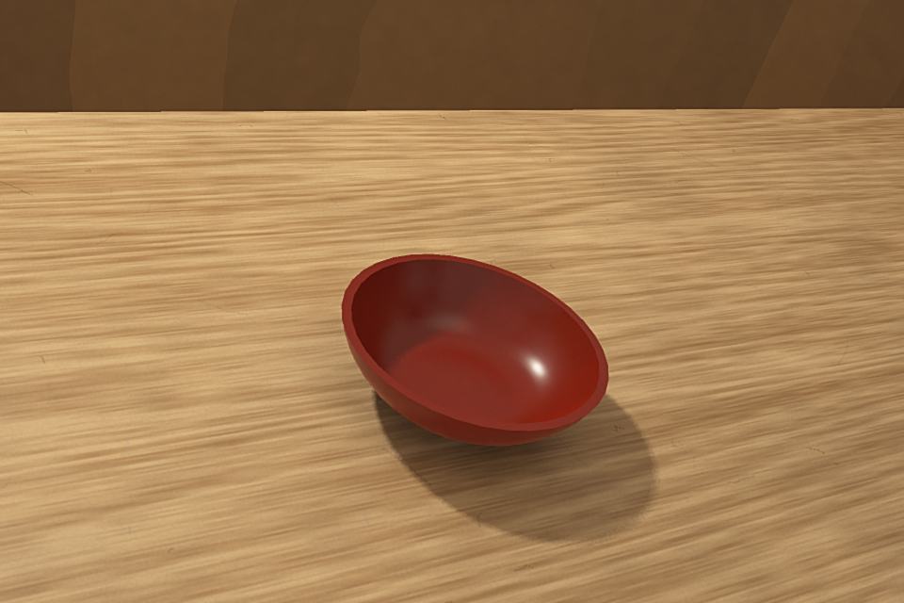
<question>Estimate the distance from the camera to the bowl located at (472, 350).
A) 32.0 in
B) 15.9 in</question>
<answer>B</answer>
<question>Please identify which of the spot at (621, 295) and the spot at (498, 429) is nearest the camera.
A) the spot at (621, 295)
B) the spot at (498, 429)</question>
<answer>B</answer>
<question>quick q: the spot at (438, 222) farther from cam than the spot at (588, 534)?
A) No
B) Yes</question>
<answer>B</answer>
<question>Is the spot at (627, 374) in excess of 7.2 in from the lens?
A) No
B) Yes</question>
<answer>B</answer>
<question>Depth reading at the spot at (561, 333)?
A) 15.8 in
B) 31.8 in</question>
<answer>A</answer>
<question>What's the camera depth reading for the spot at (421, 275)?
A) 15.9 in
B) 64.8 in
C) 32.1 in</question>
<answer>A</answer>
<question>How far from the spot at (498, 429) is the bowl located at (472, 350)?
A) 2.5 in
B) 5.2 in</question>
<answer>A</answer>
